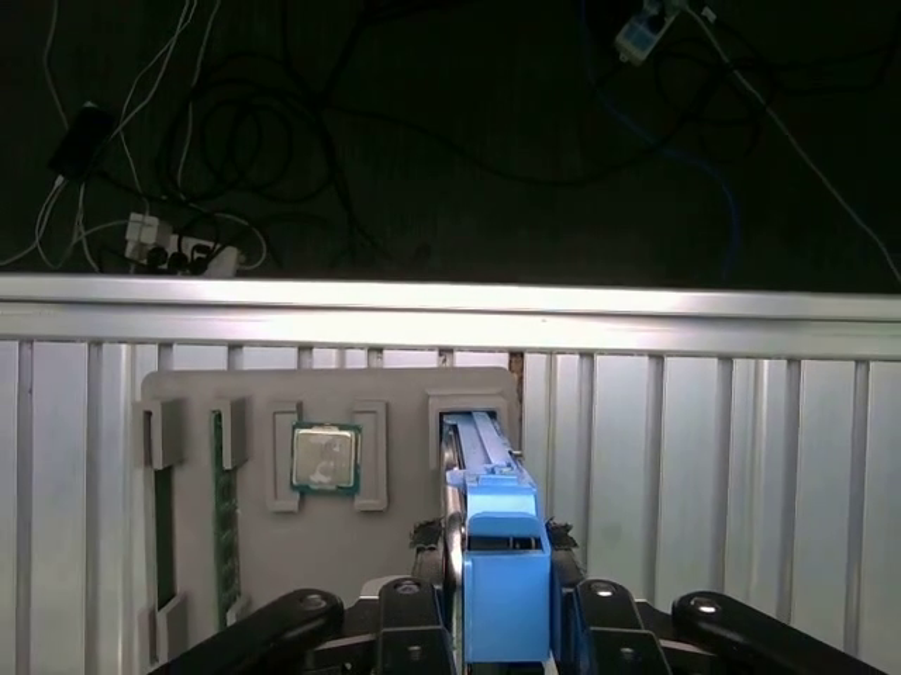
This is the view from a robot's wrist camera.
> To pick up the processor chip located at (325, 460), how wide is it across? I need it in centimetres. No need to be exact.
4 cm
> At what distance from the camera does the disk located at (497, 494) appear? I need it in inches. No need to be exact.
6 in
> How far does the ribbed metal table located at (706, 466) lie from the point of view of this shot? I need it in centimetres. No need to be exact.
32 cm
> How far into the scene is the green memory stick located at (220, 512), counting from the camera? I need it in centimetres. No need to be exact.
28 cm
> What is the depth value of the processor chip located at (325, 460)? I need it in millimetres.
295 mm
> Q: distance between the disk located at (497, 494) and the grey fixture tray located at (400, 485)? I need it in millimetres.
173 mm
